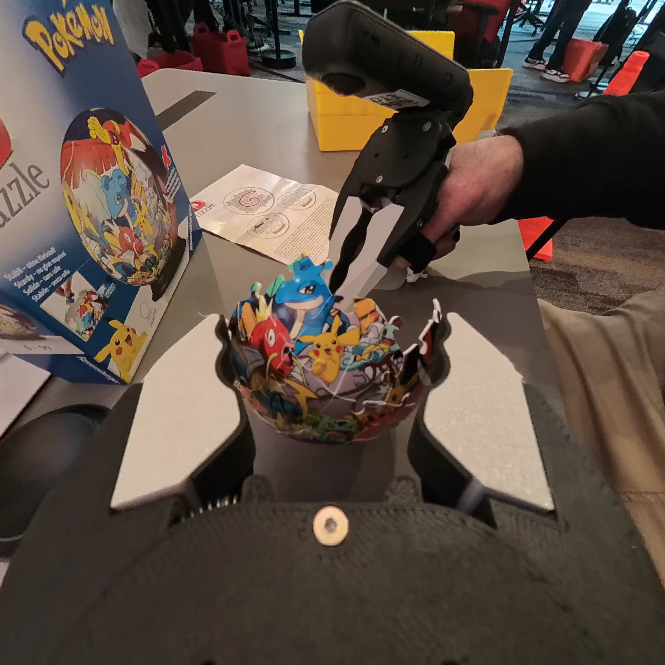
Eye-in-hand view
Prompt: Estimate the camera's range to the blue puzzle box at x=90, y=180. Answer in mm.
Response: 175

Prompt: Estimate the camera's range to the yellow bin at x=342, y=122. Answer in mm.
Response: 415

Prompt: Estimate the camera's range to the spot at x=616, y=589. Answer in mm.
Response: 45

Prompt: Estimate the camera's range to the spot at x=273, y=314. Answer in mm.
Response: 119

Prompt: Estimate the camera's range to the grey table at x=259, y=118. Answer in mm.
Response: 514

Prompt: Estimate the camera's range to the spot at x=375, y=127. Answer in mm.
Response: 427

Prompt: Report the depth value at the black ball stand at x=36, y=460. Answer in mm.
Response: 177

